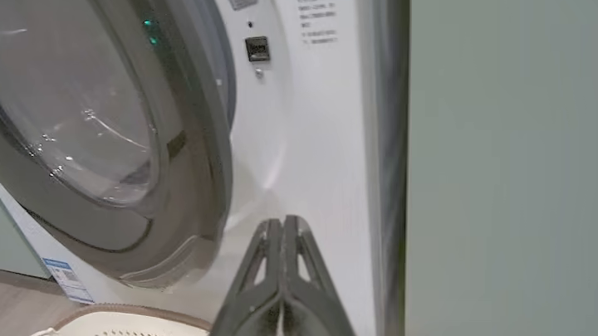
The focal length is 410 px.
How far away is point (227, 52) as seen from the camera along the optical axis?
1.280ft

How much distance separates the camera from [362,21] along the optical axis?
1.076ft

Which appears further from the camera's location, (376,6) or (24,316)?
(24,316)

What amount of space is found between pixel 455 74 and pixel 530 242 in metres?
0.20

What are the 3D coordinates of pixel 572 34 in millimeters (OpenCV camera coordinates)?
(199, -97, 299)

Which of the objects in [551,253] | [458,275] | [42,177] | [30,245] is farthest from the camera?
[30,245]

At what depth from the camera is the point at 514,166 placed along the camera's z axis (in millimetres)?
368

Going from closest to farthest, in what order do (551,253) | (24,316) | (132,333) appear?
(551,253)
(132,333)
(24,316)

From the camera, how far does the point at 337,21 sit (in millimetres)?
328

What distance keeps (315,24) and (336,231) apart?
230 mm

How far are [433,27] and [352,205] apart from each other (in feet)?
0.64

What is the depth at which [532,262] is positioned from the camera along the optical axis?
0.42 meters

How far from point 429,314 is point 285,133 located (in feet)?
0.95

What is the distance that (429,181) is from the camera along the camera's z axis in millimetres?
400

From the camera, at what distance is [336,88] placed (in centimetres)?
36.2

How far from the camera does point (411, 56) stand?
335mm

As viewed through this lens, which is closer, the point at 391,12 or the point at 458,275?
the point at 391,12

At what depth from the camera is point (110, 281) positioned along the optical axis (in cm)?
67.7

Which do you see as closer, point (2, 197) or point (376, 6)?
point (376, 6)

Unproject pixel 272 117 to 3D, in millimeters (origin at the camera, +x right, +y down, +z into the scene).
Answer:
(-27, -51, 416)

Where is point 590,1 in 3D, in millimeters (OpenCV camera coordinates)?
(203, -116, 284)

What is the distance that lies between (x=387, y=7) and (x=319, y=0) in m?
0.06

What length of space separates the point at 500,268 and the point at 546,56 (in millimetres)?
228
